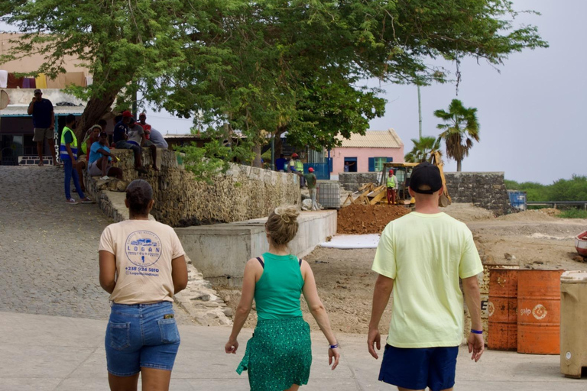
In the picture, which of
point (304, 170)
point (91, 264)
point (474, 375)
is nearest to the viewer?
point (474, 375)

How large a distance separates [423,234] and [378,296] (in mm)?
424

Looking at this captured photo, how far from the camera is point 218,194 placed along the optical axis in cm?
1905

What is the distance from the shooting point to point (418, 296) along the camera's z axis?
12.3 ft

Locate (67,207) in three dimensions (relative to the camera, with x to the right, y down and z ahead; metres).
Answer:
(-4.65, 0.24, 14.66)

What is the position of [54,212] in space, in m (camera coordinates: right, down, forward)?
(-4.75, 0.34, 14.16)

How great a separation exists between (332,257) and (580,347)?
13734mm

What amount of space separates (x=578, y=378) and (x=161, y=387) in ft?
14.5

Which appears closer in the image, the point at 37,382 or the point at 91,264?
the point at 37,382

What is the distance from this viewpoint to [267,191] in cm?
2506

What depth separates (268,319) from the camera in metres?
4.00

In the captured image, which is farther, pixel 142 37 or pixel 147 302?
pixel 142 37

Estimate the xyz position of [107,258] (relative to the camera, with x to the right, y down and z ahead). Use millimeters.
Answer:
(-1016, 344, 3887)

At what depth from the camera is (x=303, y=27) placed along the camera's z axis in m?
14.5

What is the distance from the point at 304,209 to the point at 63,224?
57.9 feet

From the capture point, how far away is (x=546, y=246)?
23.5 m

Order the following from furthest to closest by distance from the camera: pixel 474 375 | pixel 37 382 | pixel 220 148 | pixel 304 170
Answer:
pixel 304 170 > pixel 220 148 > pixel 474 375 > pixel 37 382

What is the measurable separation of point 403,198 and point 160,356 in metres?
32.4

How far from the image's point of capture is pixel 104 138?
14.3 meters

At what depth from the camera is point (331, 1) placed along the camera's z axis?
14570 mm

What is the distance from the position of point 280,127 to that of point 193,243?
24.0 meters

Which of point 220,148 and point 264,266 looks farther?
point 220,148

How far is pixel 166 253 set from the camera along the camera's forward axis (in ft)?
13.0
